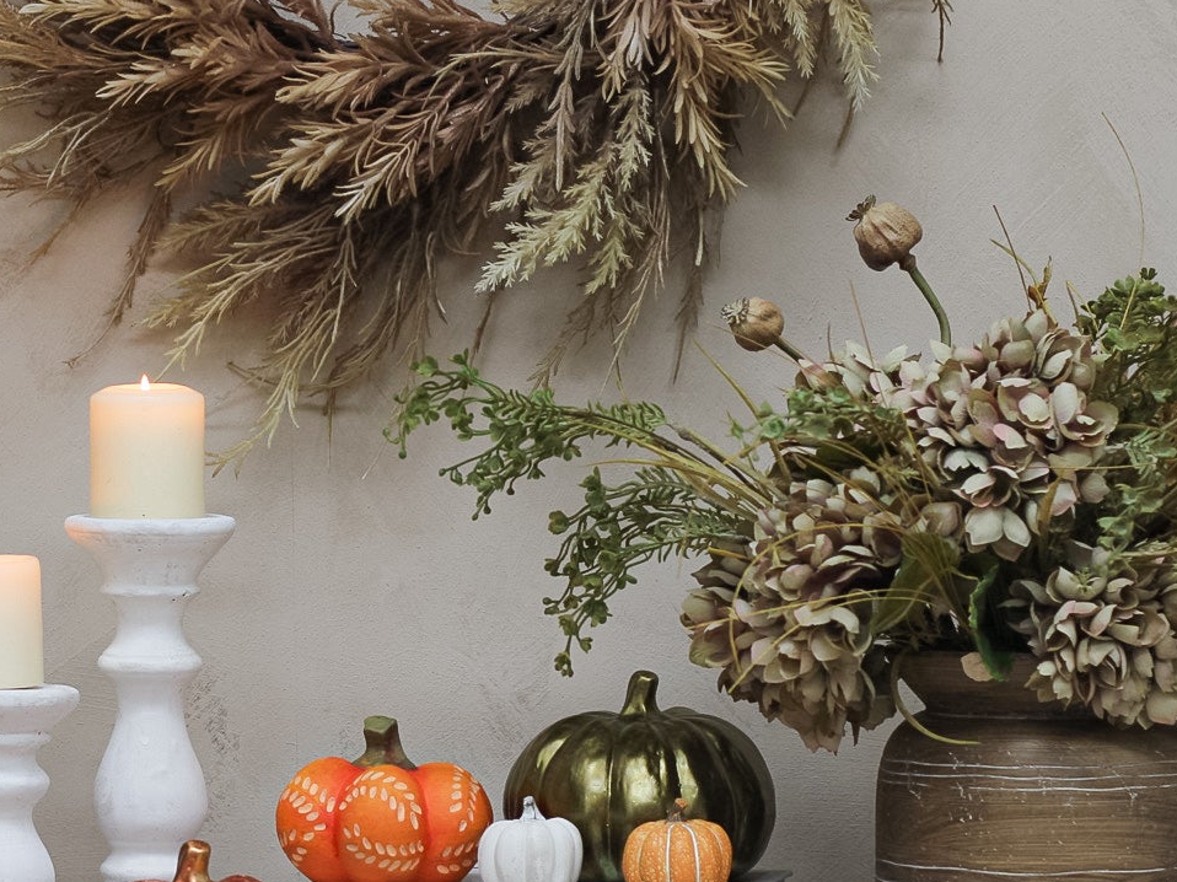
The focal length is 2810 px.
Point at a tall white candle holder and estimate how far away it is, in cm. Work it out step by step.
Pixel: (149, 688)
Opposite edges: (144, 876), (154, 517)
Size in the image = sqrt((154 - 144)**2 + (876 - 517)**2) = 359 px
True size ~ 23.4 cm
Distance from the camera = focal length * true size / size in the image = 2810 * 23.4 / 359 = 183.2 cm
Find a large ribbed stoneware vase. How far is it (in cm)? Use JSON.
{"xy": [1038, 876], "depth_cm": 164.8}
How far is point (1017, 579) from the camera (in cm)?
166.2
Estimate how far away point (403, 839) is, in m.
1.775
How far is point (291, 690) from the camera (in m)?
2.010
